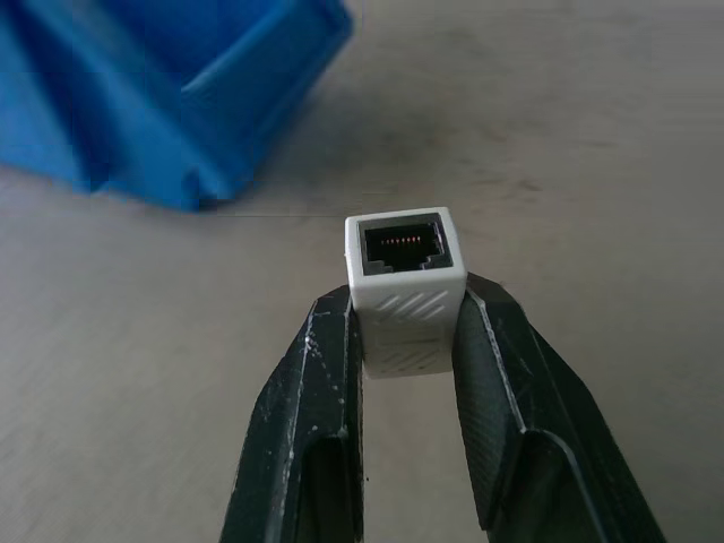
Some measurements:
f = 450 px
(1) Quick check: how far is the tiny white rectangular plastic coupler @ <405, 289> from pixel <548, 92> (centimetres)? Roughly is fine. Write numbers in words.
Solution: seventeen centimetres
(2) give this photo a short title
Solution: gripper holding a small connector
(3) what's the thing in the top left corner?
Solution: a blue plastic object, maybe a bin
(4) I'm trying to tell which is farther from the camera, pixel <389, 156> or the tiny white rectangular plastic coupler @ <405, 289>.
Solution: pixel <389, 156>
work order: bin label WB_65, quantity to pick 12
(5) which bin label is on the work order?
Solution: the bin label on the work order is WB_65.
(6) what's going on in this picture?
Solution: a black two-fingered gripper is holding a small white plastic piece with a socket in its end above a plain greyish surface, with part of something blue nearby.
